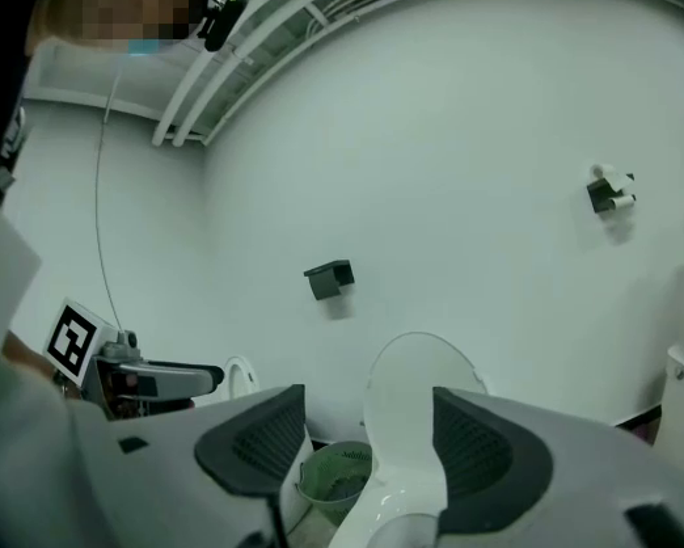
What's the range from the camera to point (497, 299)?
21.3 in
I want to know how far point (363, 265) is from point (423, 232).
10.7 in
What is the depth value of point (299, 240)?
38.8 in
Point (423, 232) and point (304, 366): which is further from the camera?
point (304, 366)
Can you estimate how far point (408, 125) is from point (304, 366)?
49.4 in
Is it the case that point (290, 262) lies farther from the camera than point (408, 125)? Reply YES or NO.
YES
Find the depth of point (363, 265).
31.7 in
